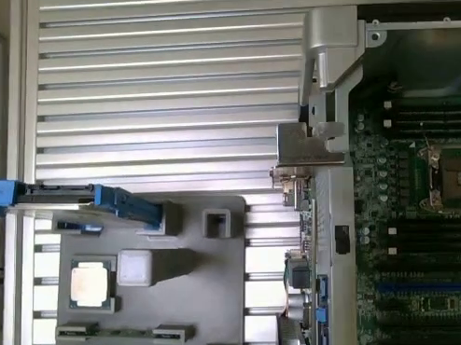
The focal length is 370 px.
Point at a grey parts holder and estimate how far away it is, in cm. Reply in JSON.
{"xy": [173, 322], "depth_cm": 41.4}
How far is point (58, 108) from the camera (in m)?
0.448
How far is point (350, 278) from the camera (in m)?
0.247
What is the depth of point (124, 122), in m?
0.440
